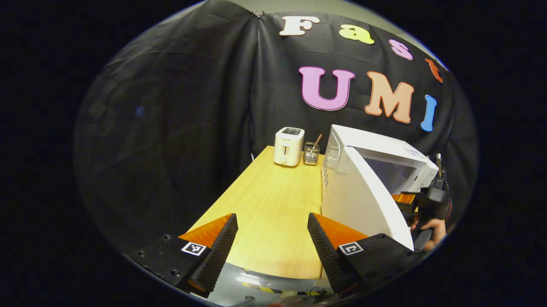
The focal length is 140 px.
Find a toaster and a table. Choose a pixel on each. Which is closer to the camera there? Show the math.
Toaster: pixel (289, 146), depth ≈ 58.8 cm
Table: pixel (274, 213), depth ≈ 36.3 cm
Comparison: 36.3 < 58.8
Closer to the camera: table
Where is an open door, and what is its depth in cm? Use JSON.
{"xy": [363, 200], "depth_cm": 17.1}
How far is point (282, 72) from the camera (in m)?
0.677
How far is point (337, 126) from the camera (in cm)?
49.3
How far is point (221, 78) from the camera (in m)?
0.517
